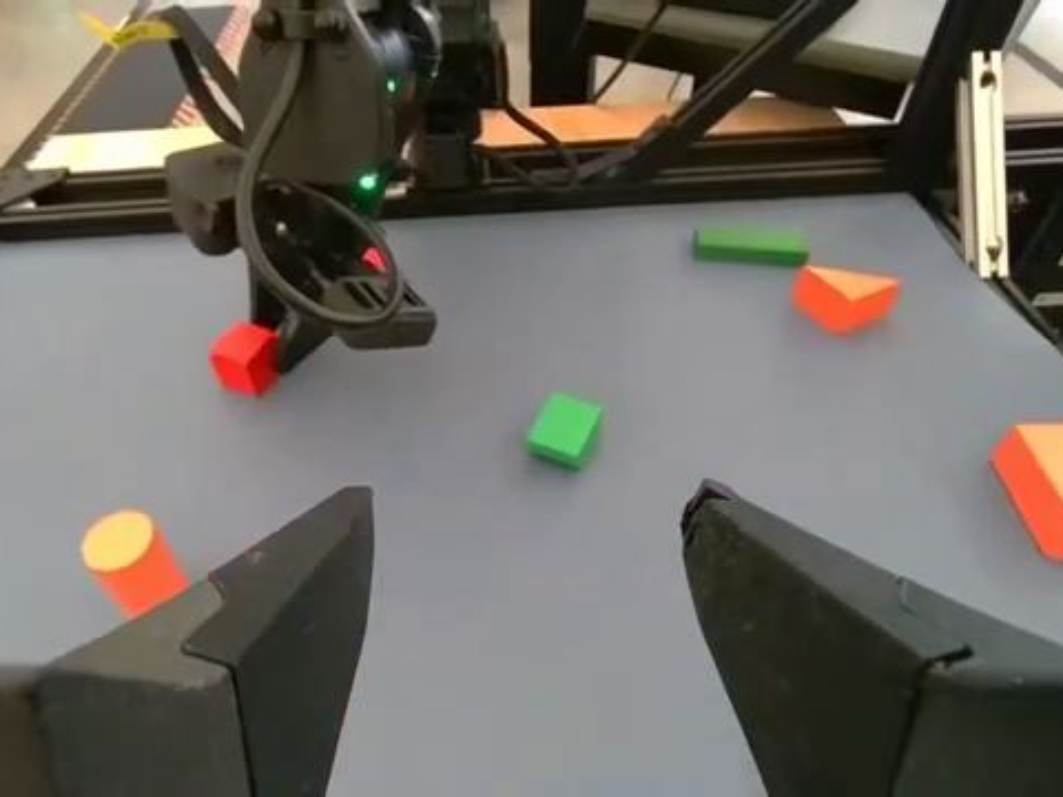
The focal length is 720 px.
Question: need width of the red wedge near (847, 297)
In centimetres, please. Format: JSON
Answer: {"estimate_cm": 4.0}

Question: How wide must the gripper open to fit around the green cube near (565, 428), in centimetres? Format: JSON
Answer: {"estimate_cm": 3.4}

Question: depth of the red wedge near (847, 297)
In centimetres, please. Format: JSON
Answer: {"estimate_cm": 43.6}

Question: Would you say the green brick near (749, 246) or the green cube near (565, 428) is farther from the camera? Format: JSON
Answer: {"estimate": "green brick"}

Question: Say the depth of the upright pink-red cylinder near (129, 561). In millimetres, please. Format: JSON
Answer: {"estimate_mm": 296}

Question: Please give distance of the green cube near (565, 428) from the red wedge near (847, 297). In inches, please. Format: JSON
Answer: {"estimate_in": 8.0}

